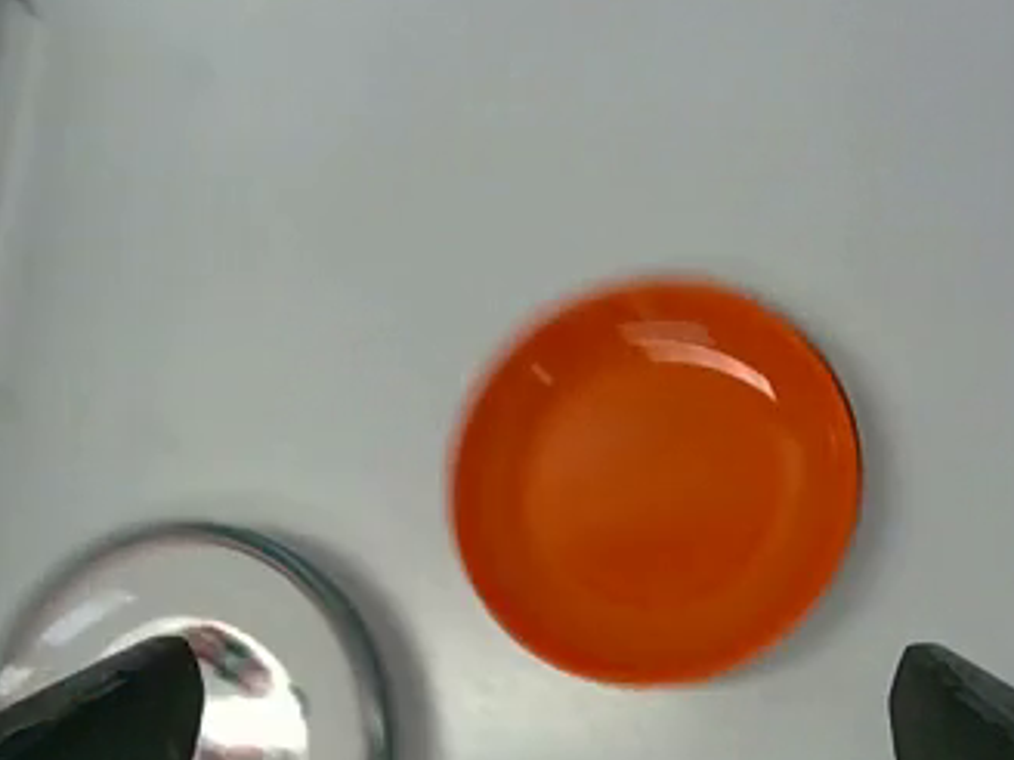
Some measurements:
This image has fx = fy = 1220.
**Question:** What would you say the width of the orange plate is?
**Answer:** My estimate is 15.4 cm.

